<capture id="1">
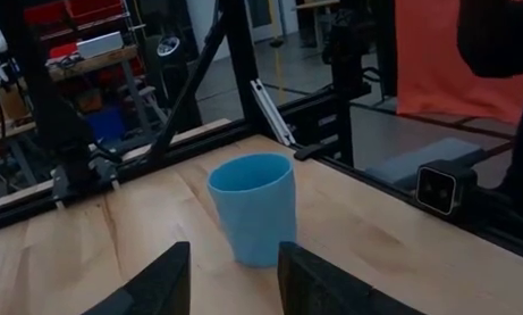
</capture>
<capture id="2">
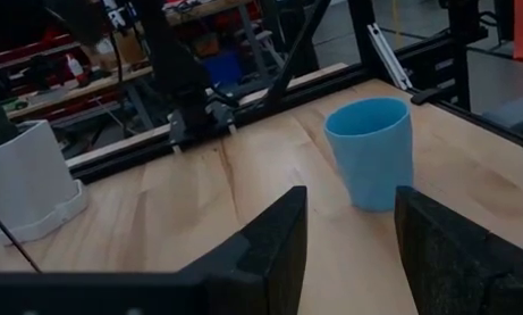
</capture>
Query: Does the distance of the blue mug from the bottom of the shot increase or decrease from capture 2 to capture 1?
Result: decrease
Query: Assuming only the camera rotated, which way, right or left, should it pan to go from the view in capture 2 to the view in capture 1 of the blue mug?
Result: right
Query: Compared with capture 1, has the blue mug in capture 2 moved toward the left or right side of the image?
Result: right
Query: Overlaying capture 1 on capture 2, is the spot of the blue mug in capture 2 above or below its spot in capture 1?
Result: above
